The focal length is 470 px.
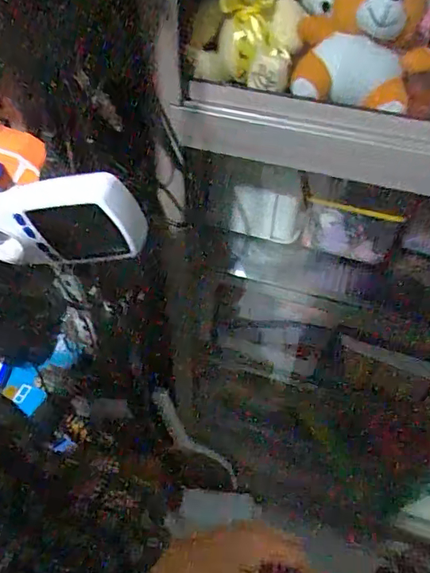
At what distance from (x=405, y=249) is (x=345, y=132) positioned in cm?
29.8

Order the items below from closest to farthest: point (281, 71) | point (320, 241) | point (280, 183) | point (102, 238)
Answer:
point (102, 238)
point (281, 71)
point (280, 183)
point (320, 241)

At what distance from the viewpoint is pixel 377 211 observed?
2.211 ft

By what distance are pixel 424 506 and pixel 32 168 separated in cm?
113.9

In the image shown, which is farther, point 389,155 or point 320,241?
point 320,241

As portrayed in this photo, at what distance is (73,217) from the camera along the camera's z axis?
1.200 ft

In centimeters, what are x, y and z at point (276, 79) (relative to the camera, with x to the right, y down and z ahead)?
(6.2, -20.6, 48.0)

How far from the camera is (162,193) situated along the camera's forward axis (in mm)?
619

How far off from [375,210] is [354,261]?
4.22 inches

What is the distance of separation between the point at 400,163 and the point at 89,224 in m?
0.318

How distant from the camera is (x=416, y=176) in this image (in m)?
0.491

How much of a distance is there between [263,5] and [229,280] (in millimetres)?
379

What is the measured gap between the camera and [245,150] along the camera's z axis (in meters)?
0.537

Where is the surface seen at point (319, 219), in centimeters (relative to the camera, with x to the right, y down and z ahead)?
(15.6, -9.9, 71.0)

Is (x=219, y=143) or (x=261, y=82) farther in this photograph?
(x=219, y=143)

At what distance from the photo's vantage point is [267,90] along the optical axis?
1.604 ft

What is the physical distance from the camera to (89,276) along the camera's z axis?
0.649 m

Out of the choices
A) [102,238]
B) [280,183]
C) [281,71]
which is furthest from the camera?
[280,183]

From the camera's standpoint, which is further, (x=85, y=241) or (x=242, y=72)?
(x=242, y=72)

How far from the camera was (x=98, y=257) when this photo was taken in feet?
1.309

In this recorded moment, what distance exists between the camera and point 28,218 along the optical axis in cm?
37.7

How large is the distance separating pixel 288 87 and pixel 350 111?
0.067 meters

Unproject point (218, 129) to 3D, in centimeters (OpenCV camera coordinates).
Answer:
(0.4, -17.1, 52.3)
